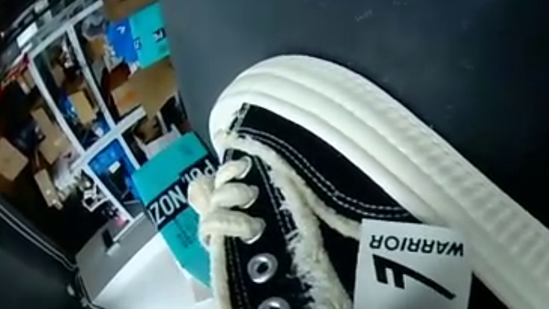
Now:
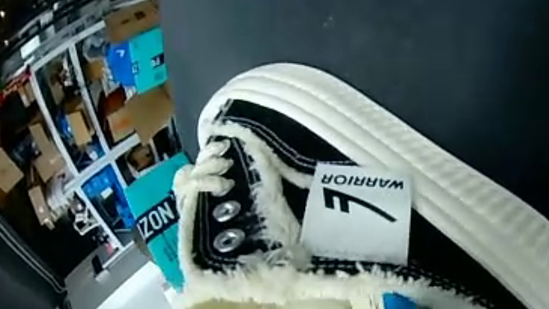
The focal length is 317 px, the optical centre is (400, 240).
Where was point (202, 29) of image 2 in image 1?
[206, 10]
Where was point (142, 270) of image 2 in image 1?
[154, 240]
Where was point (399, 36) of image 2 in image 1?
[460, 45]
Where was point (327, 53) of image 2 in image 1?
[362, 50]
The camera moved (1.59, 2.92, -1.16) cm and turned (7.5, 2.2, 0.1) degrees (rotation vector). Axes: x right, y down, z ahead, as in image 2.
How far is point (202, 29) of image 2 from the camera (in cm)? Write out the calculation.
Same point in image 1: (206, 10)
Lens distortion: too large to triangulate
Depth ≈ 19.9 cm
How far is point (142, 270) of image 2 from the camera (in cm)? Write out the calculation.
Same point in image 1: (154, 240)
Lens distortion: too large to triangulate
Depth ≈ 276.8 cm
